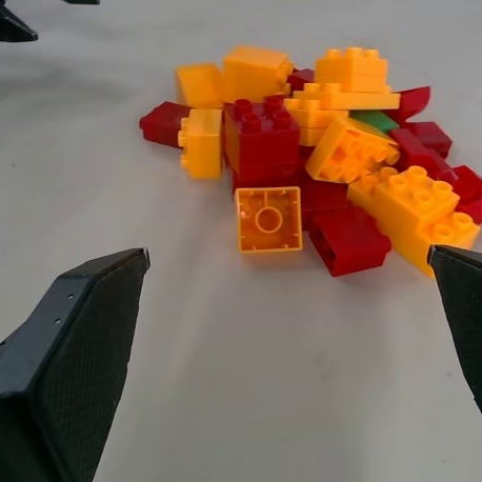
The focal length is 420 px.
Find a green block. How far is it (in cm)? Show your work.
Position in the image: (375, 118)
Edges: (356, 110), (397, 127)
Apparent size = √((397 − 356)² + (127 − 110)²) = 44 px
True size ≈ 2.5 cm
Distance = focal length × true size / apparent size = 420 × 2.5 / 44 = 23.9 cm
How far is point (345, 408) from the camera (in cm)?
15.2
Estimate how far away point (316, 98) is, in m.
0.22
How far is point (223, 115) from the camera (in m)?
0.24
